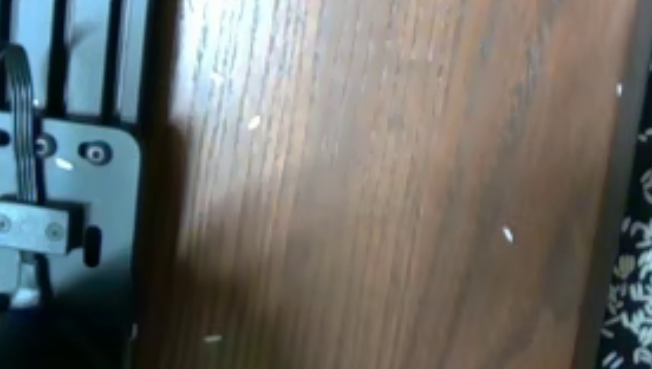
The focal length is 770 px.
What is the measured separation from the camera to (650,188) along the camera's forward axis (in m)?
0.29

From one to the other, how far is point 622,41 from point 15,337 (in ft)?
0.80

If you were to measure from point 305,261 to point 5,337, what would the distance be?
0.364 feet

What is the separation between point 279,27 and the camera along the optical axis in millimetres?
286

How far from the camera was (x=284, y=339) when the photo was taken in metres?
0.32

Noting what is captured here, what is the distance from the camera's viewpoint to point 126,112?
27.6 centimetres

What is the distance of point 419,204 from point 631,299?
3.64 inches

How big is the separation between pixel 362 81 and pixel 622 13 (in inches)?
3.95

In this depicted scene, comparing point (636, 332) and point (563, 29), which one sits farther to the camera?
point (636, 332)

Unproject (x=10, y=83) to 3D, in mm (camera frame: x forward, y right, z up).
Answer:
(264, -108, 35)

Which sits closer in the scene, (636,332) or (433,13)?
(433,13)

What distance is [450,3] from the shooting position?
0.920 ft

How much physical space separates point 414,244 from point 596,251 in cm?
7.1

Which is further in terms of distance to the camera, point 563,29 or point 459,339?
point 459,339

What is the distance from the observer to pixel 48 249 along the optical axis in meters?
0.27

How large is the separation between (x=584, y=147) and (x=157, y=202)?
168mm

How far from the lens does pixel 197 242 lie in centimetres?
30.9

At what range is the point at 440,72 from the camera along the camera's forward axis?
28.7 centimetres

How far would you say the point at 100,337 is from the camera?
0.944 ft

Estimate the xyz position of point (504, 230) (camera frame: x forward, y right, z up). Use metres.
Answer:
(0.302, 0.070, -0.018)

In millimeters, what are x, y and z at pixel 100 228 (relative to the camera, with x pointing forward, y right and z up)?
(277, -80, -15)
